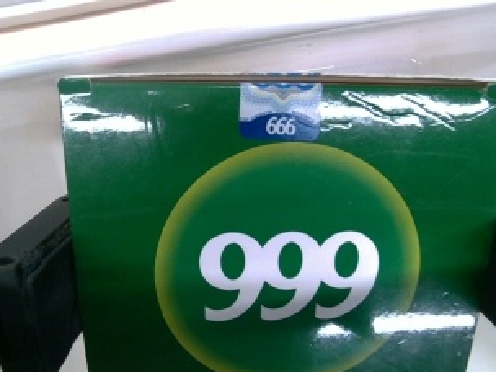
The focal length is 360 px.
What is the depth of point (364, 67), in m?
0.204
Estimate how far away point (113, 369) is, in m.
0.076
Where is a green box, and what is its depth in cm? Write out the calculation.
Location: (284, 198)
Endpoints: (72, 233), (491, 233)
Size in pixels = 491 - 72 = 419 px
Physical size ≈ 8.6 cm
Distance from the camera = focal length * physical size / size in pixels = 360 * 8.6 / 419 = 7.4 cm
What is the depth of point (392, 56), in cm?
20.4
